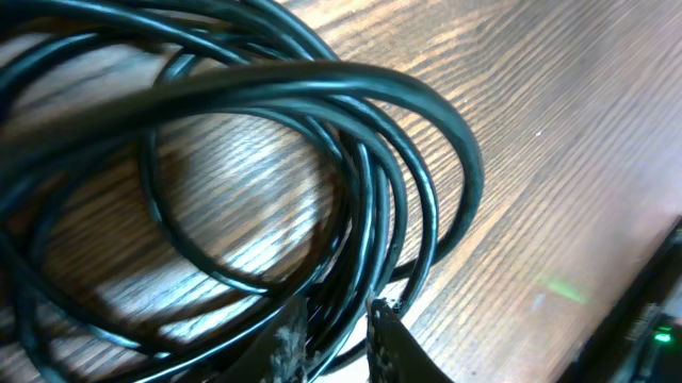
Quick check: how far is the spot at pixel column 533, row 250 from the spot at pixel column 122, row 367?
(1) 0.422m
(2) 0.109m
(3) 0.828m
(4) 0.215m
(4) 0.215m
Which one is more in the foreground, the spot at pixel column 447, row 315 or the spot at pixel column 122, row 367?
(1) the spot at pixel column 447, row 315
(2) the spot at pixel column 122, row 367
(2) the spot at pixel column 122, row 367
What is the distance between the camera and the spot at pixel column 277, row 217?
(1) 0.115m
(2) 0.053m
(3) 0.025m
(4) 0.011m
(1) 0.115m
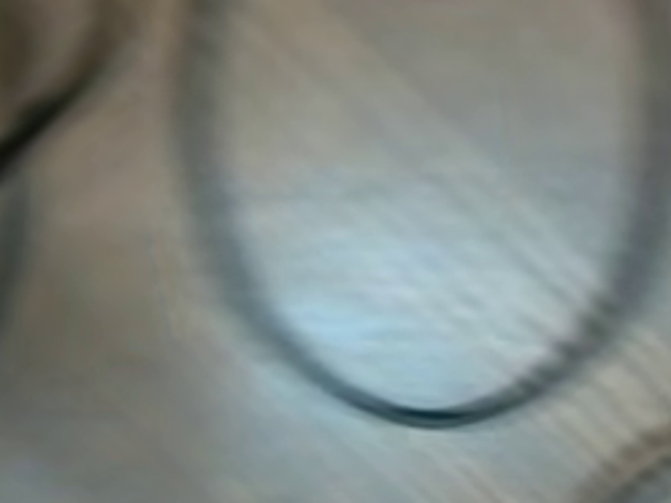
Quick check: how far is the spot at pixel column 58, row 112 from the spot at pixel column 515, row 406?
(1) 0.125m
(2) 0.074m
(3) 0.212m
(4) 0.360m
(1) 0.125m
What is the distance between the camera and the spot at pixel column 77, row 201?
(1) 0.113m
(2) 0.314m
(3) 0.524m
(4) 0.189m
(4) 0.189m
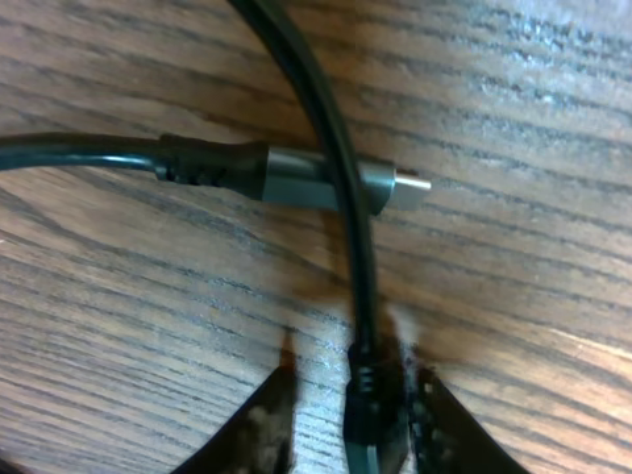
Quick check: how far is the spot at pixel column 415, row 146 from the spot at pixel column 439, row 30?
0.019m
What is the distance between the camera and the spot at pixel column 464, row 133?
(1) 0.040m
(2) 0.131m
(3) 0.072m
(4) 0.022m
(3) 0.072m
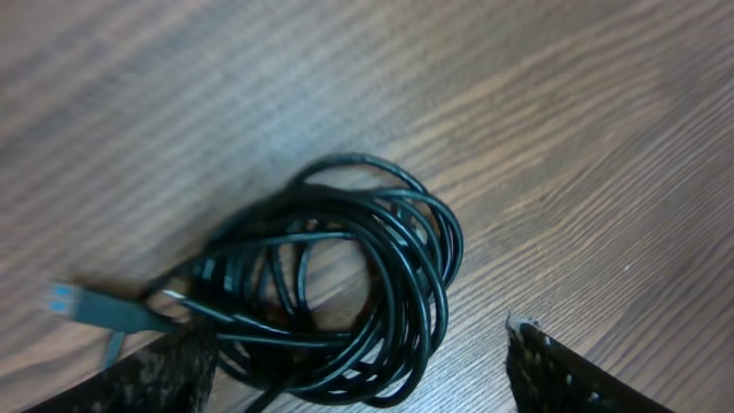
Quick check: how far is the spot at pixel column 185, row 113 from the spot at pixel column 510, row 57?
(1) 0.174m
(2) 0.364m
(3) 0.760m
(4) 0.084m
(1) 0.174m
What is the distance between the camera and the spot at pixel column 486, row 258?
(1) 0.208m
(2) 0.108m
(1) 0.208m
